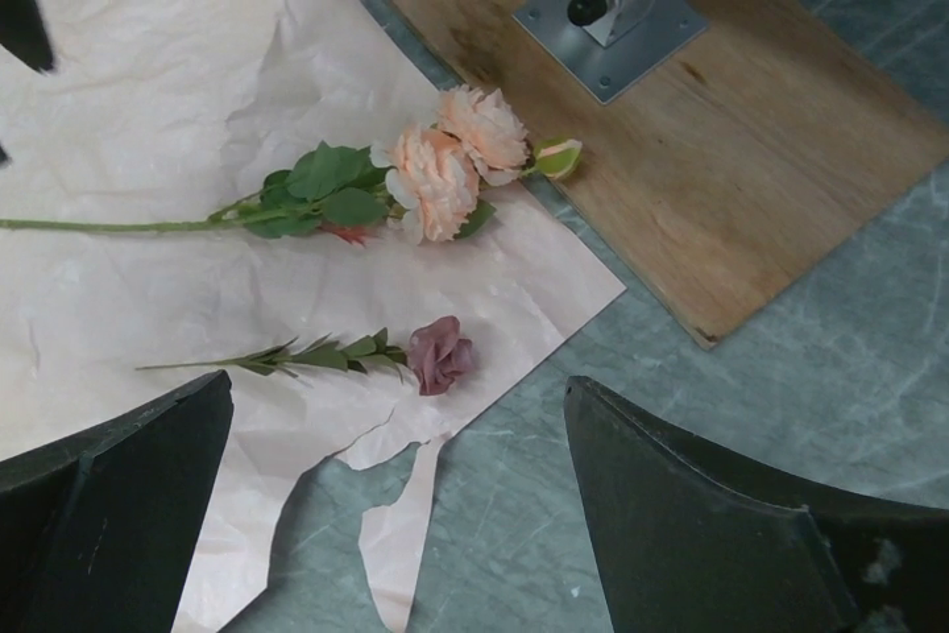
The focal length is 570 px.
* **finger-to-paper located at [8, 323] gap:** 15.3 inches
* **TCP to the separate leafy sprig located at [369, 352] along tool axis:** 5.1 inches
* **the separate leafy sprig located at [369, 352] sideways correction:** 0.9 inches to the left
